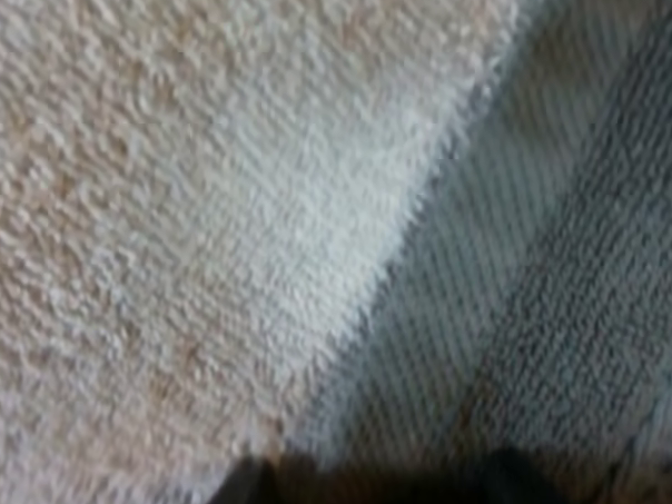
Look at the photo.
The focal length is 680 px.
distance point column 333, row 285 and point column 141, row 96
Give it in meters. A rough figure will do. -> Approx. 0.03 meters
So how far away from us is point column 384, row 76 in this picture? Give it in meters. A rough figure will do. -> Approx. 0.08 meters
How far does the camera sit from point column 116, row 285? Give it in meters. A rough figure will do. -> Approx. 0.08 meters
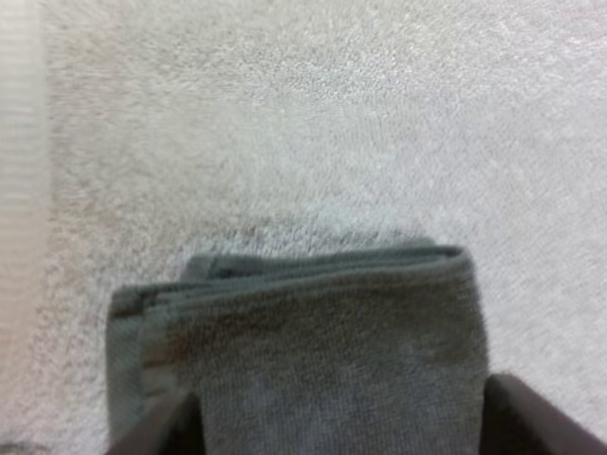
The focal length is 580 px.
distance point column 558, row 373 and point column 451, row 120
Give it in meters. A rough figure will do. -> Approx. 0.11 meters
So how far away from us is point column 14, row 202 in this picture? Give it in meters. A rough figure will do. -> Approx. 0.23 meters
How far does the camera sit from point column 292, row 17? Give it in meters. A rough figure will do. -> Approx. 0.24 meters
